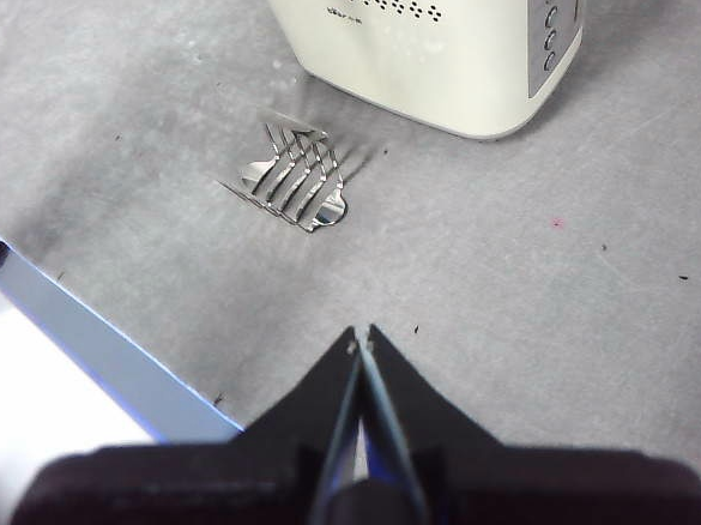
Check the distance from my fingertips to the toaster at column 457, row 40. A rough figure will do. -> The fingertips are 28 centimetres from the toaster at column 457, row 40.
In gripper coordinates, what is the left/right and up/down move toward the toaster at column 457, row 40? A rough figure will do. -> In the gripper's own frame, pointing the fingers straight at the toaster at column 457, row 40 calls for a shift of 6 centimetres right and 6 centimetres up.
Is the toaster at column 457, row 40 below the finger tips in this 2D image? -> No.
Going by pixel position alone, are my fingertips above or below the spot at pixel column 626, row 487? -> In the image, the fingertips are above the spot at pixel column 626, row 487.
